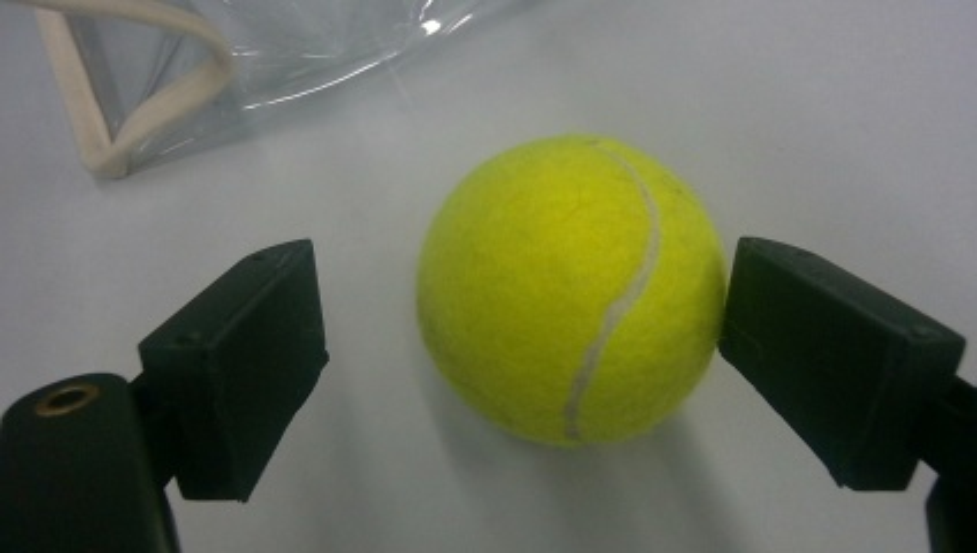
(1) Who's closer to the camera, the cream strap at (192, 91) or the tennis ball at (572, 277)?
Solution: tennis ball
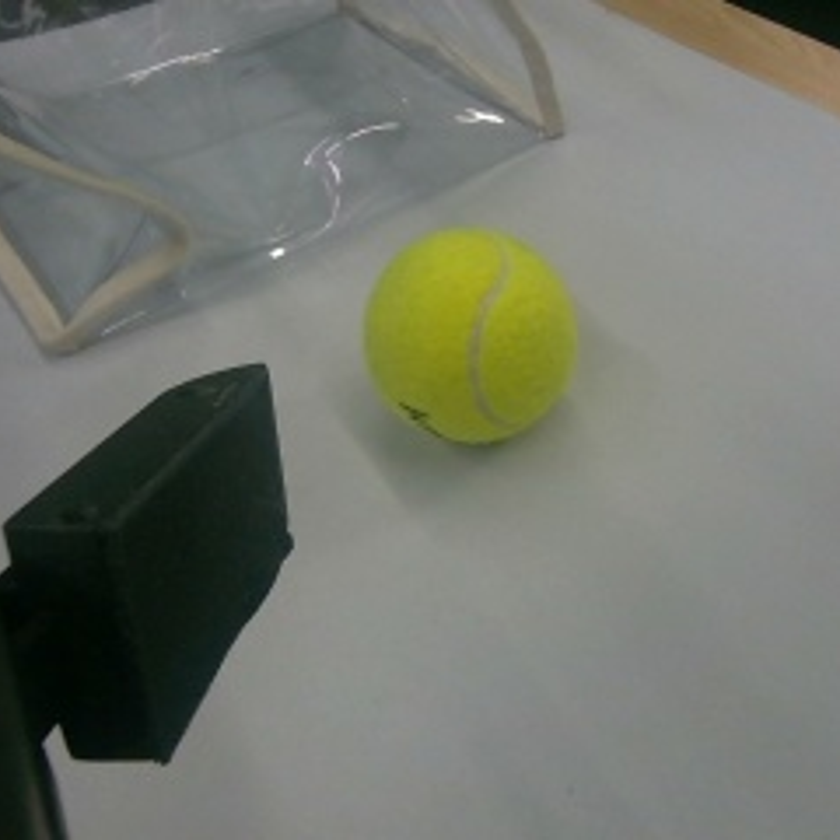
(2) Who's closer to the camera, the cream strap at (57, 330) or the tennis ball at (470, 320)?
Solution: tennis ball
